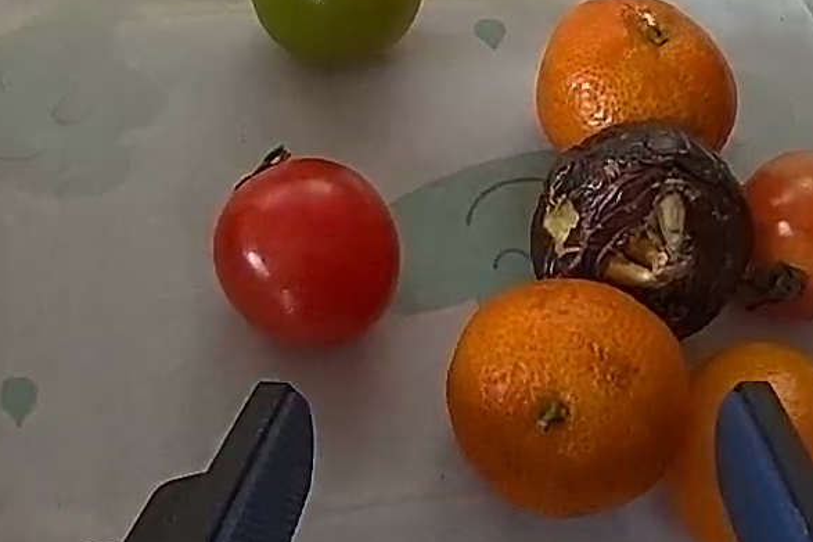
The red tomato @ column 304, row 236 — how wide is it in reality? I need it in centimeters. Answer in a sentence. To grasp the red tomato @ column 304, row 236, the gripper must open about 3.1 centimeters.
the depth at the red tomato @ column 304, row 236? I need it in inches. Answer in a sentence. Along the camera's viewing axis, the red tomato @ column 304, row 236 is 5.1 inches out.
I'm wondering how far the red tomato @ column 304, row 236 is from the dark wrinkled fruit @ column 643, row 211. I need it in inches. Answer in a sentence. The Euclidean distance from the dark wrinkled fruit @ column 643, row 211 to the red tomato @ column 304, row 236 measures 2.2 inches.
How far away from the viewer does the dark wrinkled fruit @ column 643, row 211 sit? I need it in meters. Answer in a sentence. From where the picture was taken, the dark wrinkled fruit @ column 643, row 211 is about 0.141 meters away.
